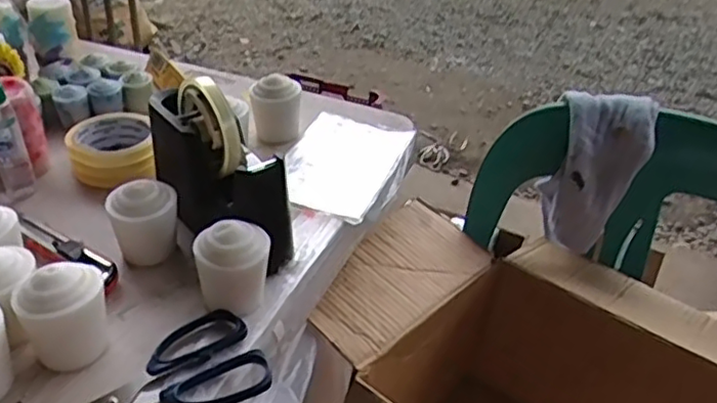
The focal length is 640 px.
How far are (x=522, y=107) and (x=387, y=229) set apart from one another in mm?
1906

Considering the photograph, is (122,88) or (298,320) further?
(122,88)

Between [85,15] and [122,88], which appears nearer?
[122,88]

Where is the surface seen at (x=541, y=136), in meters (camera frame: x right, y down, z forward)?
(0.220, -0.078, 0.770)

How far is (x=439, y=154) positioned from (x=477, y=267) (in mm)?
1574

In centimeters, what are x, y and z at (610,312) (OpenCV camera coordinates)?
(28.0, 12.3, 71.0)

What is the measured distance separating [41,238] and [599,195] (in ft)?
1.984

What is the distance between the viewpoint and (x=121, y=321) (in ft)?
1.628

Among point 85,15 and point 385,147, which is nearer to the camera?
point 385,147

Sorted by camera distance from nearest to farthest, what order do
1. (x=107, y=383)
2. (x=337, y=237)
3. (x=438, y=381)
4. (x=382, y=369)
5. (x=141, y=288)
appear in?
(x=107, y=383) < (x=141, y=288) < (x=337, y=237) < (x=382, y=369) < (x=438, y=381)

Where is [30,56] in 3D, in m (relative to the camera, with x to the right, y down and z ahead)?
(-0.407, -0.180, 0.793)

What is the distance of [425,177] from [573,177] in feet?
4.657

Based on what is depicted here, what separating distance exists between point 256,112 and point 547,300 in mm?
400

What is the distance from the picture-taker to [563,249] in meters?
0.797

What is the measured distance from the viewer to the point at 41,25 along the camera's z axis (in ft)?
2.535

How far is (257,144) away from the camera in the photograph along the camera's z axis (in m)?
0.746

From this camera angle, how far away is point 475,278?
0.748 m

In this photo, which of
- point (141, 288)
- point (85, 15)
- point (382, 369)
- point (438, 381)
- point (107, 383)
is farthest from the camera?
point (85, 15)

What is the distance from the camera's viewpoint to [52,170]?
26.81 inches

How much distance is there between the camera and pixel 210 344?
47.8 cm

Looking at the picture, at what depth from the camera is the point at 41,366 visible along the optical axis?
0.455 meters

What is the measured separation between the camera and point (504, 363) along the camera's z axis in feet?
2.605

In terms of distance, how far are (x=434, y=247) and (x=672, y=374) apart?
0.287m
